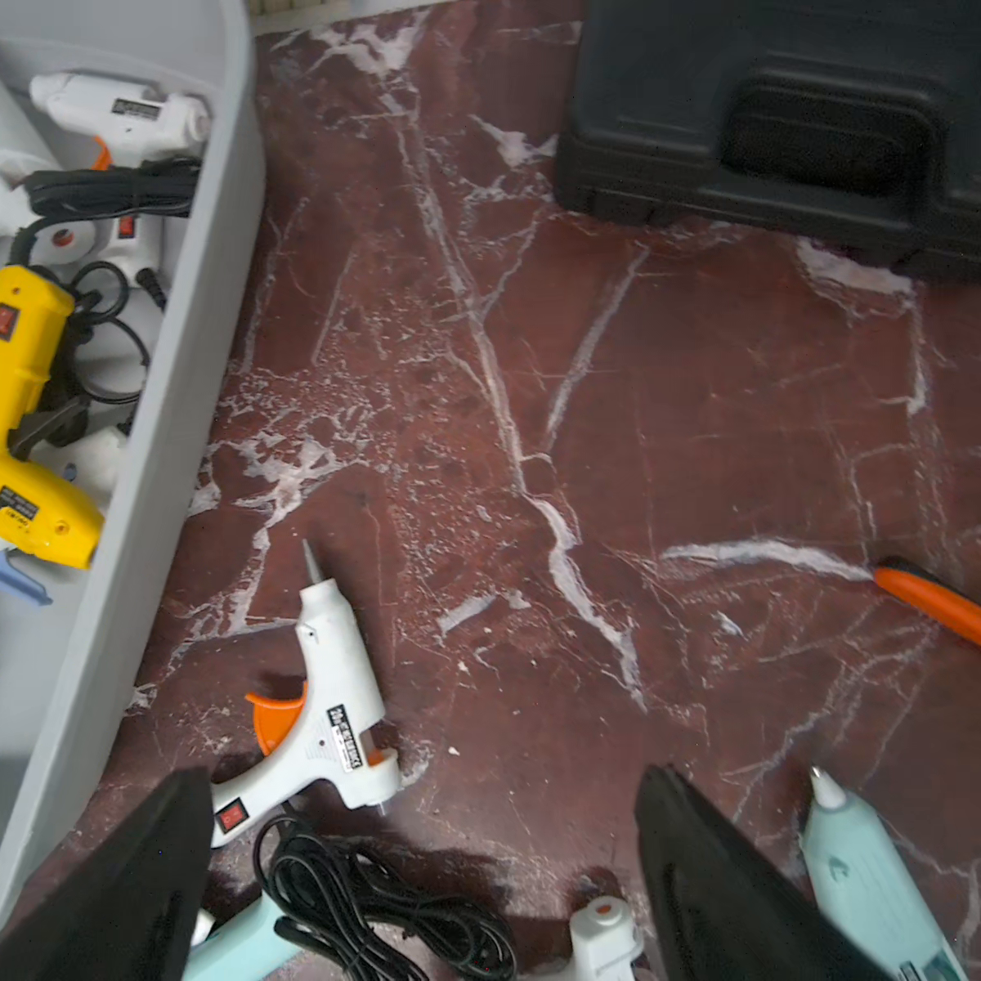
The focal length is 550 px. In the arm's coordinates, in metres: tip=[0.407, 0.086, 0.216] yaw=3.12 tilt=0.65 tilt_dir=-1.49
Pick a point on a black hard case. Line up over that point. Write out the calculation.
Black hard case: at (839, 128)
Spot straight below the gripper: (450, 658)
Offset right in the image ≈ 0.180 m
Offset up in the image ≈ 0.230 m
Image right, in the arm's axes = (cos(yaw), sin(yaw)) = (cos(3.12), sin(3.12)) = (-1.000, 0.022)
Image up, in the arm's axes = (-sin(yaw), cos(yaw)) = (-0.022, -1.000)
Move = offset right × image right + offset up × image up = 0.180 × (-1.000, 0.022) + 0.230 × (-0.022, -1.000) = (-0.185, -0.226) m
New position = tip + move = (0.407, 0.086) + (-0.185, -0.226) = (0.222, -0.140) m
Length of the move = √((-0.185)² + (-0.226)²) = 0.292 m
Lined up before moving (within 0.02 m)? 0.292 ≥ 0.02, so no
